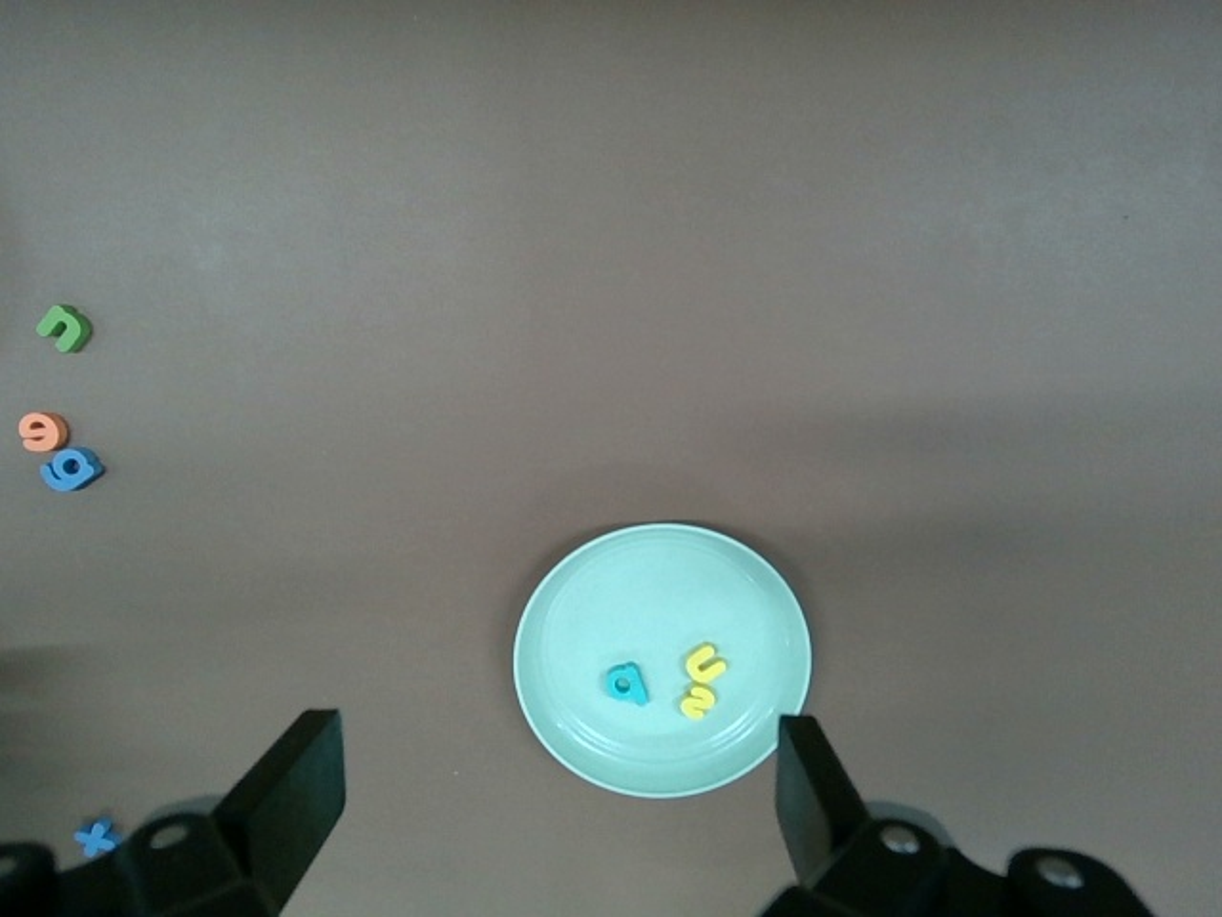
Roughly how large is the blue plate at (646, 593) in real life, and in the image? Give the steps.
Actual span: about 19.9 cm
Edge pixels: (560, 761), (763, 559)
Span in pixels = sqrt((763 - 560)^2 + (761 - 559)^2) = 286 px
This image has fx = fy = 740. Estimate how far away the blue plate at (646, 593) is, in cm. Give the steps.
Depth = focal length * actual span / span in pixels = 740 * 19.9 / 286 = 51.5 cm
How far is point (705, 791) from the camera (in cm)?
53.7
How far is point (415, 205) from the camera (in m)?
0.455
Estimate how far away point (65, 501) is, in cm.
49.5
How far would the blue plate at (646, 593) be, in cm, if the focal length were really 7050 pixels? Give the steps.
Depth = focal length * actual span / span in pixels = 7050 * 19.9 / 286 = 490.5 cm
